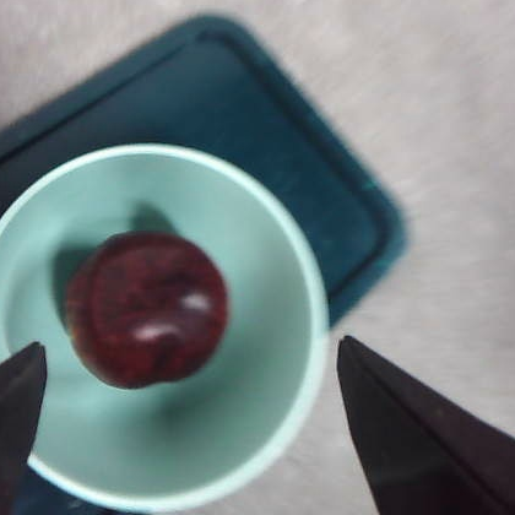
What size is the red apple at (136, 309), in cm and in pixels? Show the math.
Physical span ≈ 5.7 cm
Edge pixels: (66, 322), (226, 293)
Span in pixels = √((226 − 66)² + (322 − 293)²) = 163 px
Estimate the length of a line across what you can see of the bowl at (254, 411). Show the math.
Physical span ≈ 12.2 cm
Edge pixels: (56, 169), (247, 481)
Span in pixels = √((247 − 56)² + (481 − 169)²) = 366 px
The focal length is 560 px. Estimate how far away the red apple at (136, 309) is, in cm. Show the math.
Distance = focal length × physical span / span in pixels = 560 × 5.7 / 163 = 19.6 cm
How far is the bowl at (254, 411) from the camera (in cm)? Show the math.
Distance = focal length × physical span / span in pixels = 560 × 12.2 / 366 = 18.7 cm
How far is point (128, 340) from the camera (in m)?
0.18
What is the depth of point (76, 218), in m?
0.22
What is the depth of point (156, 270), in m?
0.19
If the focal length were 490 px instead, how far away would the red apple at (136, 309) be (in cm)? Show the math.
Distance = focal length × physical span / span in pixels = 490 × 5.7 / 163 = 17.1 cm
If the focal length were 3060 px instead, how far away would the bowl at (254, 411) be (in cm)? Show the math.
Distance = focal length × physical span / span in pixels = 3060 × 12.2 / 366 = 102.0 cm
